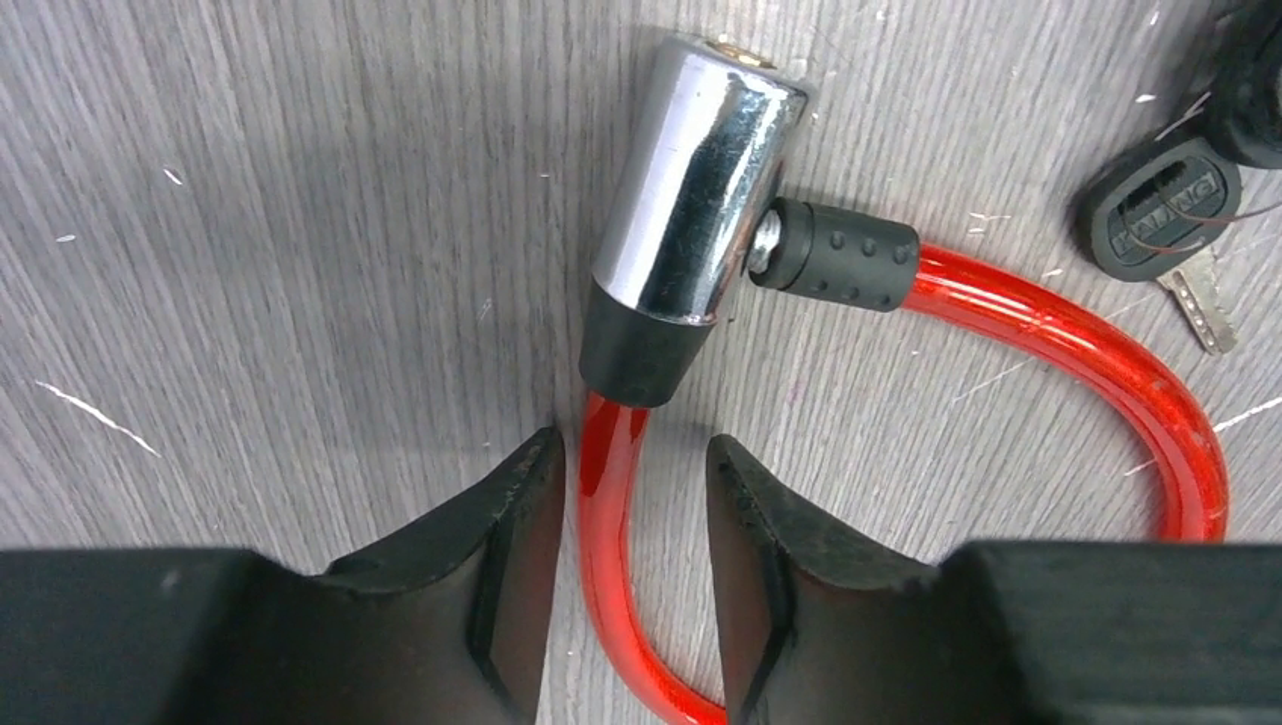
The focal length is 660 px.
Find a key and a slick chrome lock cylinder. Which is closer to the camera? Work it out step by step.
Key: at (1190, 280), depth ≈ 13.8 cm
Slick chrome lock cylinder: at (723, 109), depth ≈ 9.4 cm
Depths: 9.4 < 13.8
Closer to the camera: slick chrome lock cylinder
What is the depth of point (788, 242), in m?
0.111
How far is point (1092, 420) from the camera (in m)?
0.160
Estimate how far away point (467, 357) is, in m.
0.136
